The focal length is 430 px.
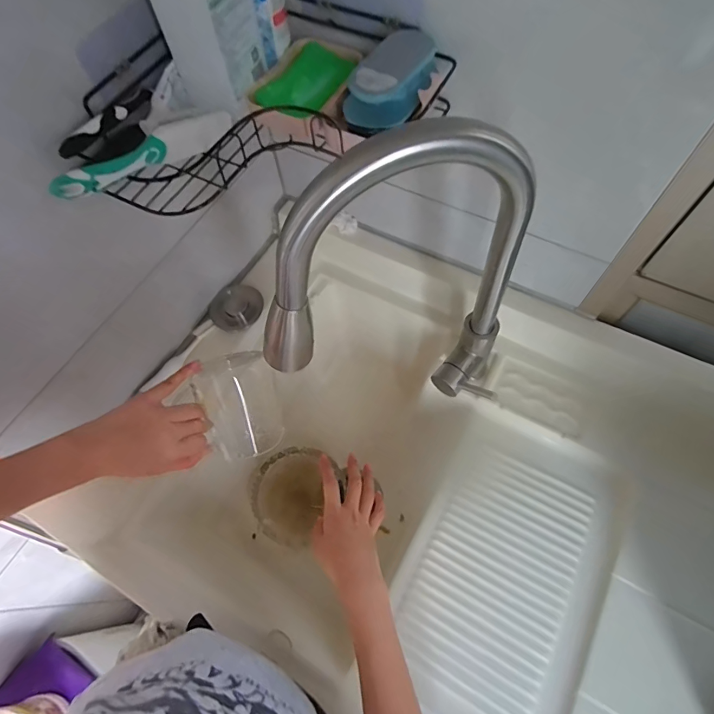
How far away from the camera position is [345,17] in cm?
43.9

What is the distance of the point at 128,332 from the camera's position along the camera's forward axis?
0.547 meters

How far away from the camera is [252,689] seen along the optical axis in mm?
368

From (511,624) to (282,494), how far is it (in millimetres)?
388

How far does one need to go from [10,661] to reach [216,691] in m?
0.880

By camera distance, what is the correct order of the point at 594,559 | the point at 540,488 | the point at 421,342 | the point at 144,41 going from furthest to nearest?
the point at 421,342, the point at 540,488, the point at 594,559, the point at 144,41

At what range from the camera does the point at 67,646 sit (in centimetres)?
89.7

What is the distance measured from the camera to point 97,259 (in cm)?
47.3

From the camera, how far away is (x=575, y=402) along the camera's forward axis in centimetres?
60.4

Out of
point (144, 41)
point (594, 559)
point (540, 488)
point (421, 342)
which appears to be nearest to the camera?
point (144, 41)

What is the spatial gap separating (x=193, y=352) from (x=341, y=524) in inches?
13.56

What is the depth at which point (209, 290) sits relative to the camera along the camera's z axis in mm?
663

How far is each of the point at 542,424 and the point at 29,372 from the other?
24.75 inches

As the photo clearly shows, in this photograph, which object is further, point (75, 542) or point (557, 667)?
point (75, 542)

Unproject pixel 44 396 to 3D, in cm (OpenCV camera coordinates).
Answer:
(-35.3, 4.4, 48.3)

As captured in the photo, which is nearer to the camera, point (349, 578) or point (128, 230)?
point (349, 578)

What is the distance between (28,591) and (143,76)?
0.960 m

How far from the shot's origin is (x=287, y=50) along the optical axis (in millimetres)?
465

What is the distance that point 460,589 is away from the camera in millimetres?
547

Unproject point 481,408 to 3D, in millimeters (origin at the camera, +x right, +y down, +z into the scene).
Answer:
(179, 74, 621)

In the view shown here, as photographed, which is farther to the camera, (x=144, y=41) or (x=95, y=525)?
(x=95, y=525)

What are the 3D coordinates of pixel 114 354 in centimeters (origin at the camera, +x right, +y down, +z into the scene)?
(-30.6, -0.3, 54.1)

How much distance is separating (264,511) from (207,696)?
1.300 feet
